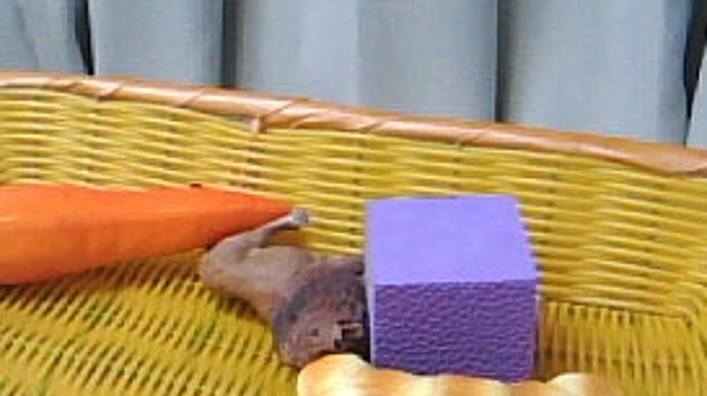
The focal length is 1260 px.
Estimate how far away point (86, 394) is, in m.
0.469
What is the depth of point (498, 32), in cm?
70.9
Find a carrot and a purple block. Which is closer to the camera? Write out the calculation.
Carrot: pixel (24, 231), depth ≈ 51.3 cm
Purple block: pixel (449, 260), depth ≈ 45.6 cm
Compare the depths: 45.6 < 51.3
Closer: purple block
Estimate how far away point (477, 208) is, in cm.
48.8
